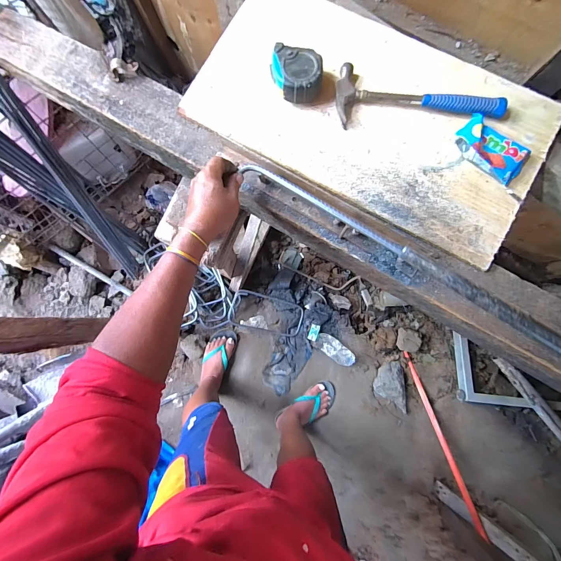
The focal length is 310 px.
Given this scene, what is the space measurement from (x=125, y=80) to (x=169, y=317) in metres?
0.481

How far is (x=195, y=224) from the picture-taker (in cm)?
39.9

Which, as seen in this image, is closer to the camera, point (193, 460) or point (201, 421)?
point (193, 460)

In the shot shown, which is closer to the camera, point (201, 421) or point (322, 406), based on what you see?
point (201, 421)

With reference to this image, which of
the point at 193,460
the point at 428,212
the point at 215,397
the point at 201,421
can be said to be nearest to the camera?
the point at 428,212

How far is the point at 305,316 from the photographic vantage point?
131.1 centimetres

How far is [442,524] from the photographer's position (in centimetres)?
110.1

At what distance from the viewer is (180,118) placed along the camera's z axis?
545 millimetres

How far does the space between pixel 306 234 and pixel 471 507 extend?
1.142m

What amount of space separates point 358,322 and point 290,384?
40.1 cm

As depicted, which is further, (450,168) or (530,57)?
(530,57)

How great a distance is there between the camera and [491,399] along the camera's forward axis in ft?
3.827

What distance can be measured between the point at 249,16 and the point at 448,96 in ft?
1.202

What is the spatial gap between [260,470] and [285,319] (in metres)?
0.594

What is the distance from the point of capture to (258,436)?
1.217 metres

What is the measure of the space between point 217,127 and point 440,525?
57.05 inches

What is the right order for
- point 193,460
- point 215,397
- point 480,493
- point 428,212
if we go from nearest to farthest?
point 428,212 < point 193,460 < point 215,397 < point 480,493

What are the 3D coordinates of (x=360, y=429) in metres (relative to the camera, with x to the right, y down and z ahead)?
(0.312, 0.580, 1.203)

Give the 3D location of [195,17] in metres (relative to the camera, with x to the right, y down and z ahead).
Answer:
(-0.288, -0.892, 1.044)

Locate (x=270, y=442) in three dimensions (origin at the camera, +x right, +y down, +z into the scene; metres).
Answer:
(-0.040, 0.637, 1.211)

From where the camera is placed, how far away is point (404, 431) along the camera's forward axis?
1.194 meters

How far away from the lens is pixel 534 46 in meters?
0.617

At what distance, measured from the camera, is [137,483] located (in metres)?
0.263
